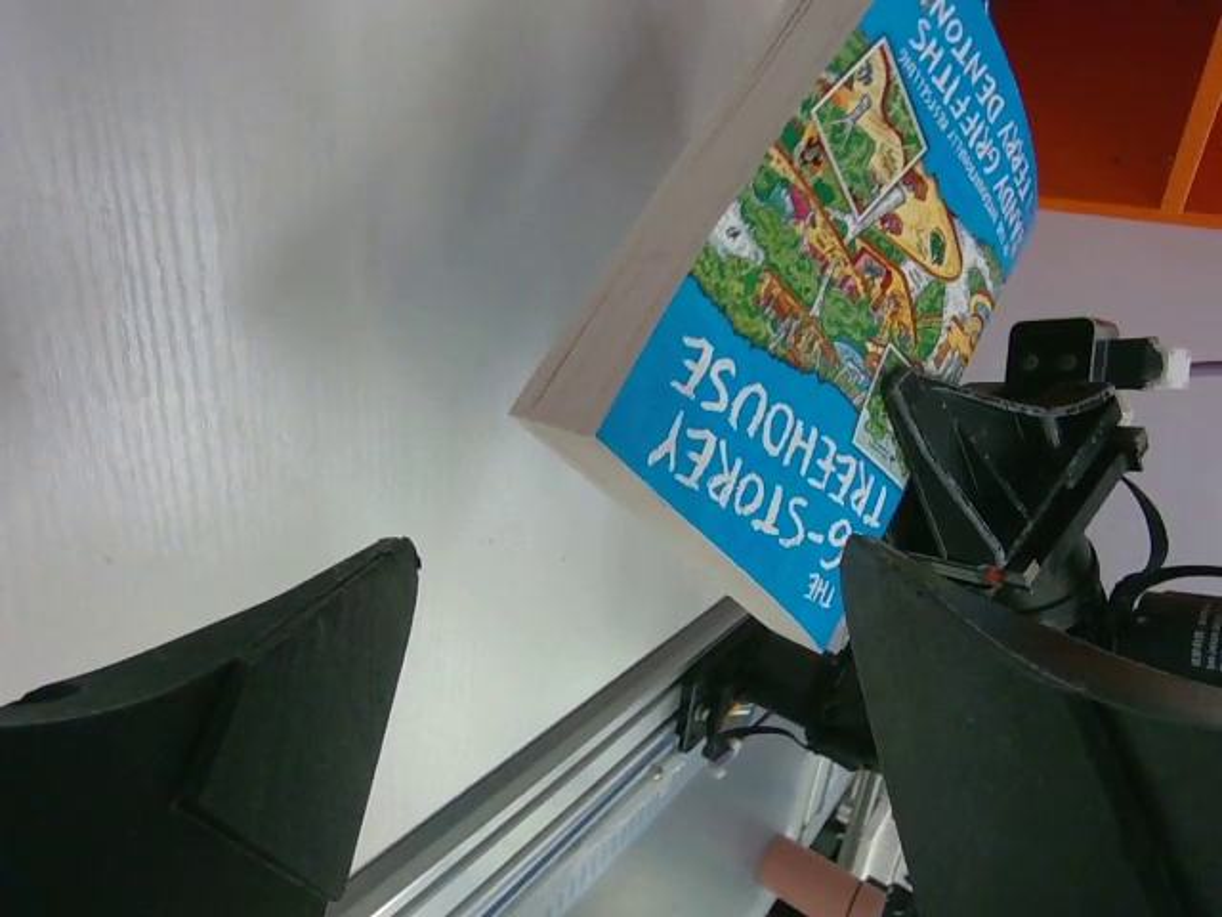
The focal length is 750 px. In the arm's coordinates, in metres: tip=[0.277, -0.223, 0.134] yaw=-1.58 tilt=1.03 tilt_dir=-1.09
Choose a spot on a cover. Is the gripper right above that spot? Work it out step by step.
Cover: pixel (871, 239)
Where the gripper would land: (278, 424)
Offset right in the picture ≈ 0.139 m
Offset up in the picture ≈ 0.041 m
Picture right, in the arm's axes = (cos(yaw), sin(yaw)) = (cos(-1.58), sin(-1.58)) = (-0.009, -1.000)
Picture up, in the arm's axes = (-sin(yaw), cos(yaw)) = (1.000, -0.009)
Move = offset right * picture right + offset up * picture up = 0.139 * (-0.009, -1.000) + 0.041 * (1.000, -0.009) = (0.040, -0.139) m
New position = tip + move = (0.277, -0.223) + (0.040, -0.139) = (0.317, -0.362) m
Length of the move = sqrt(0.040^2 + (-0.139)^2) = 0.145 m
Lined up (within 0.02 m)? 0.145 >= 0.02, so no
